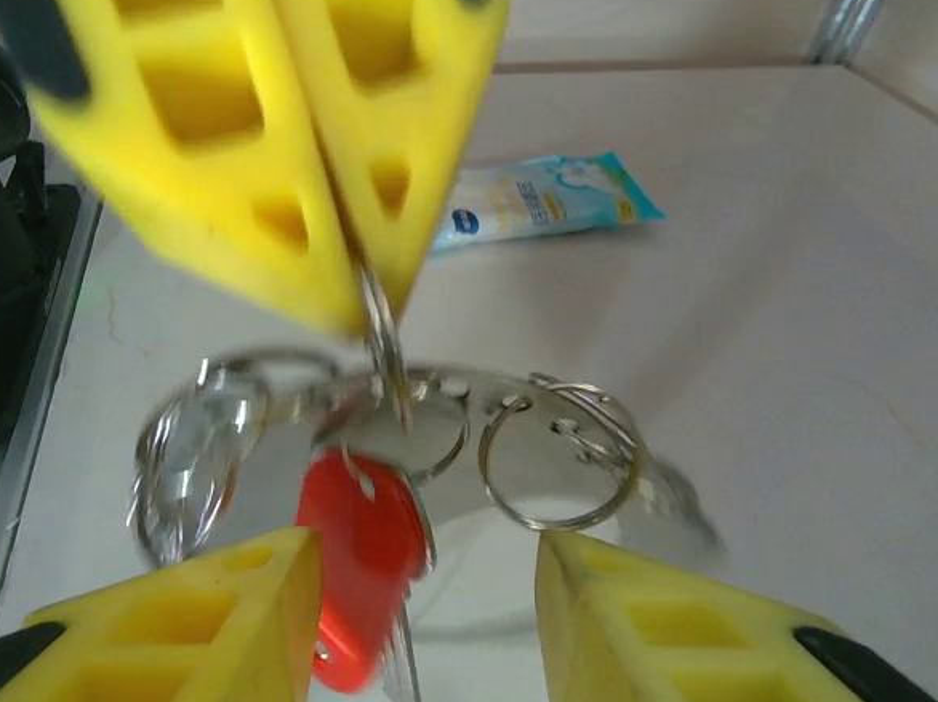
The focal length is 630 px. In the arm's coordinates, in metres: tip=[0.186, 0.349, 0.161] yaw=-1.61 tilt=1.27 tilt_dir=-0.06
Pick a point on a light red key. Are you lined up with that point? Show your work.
Light red key: pixel (360, 558)
Spot straight below the gripper: below the image
Gap right in the image ~ -0.010 m
Gap up in the image ~ 0.002 m
Image right, in the arm's axes = (cos(yaw), sin(yaw)) = (cos(-1.61), sin(-1.61)) = (-0.039, -0.999)
Image up, in the arm's axes = (-sin(yaw), cos(yaw)) = (0.999, -0.039)
Move = gap right * image right + gap up * image up = -0.010 * (-0.039, -0.999) + 0.002 * (0.999, -0.039) = (0.002, 0.010) m
Goal = tip + move = (0.186, 0.349) + (0.002, 0.010) = (0.188, 0.359) m
Distance to move = sqrt(0.002**2 + 0.010**2) = 0.010 m
Lined up (within 0.02 m)? 0.010 < 0.02, so yes
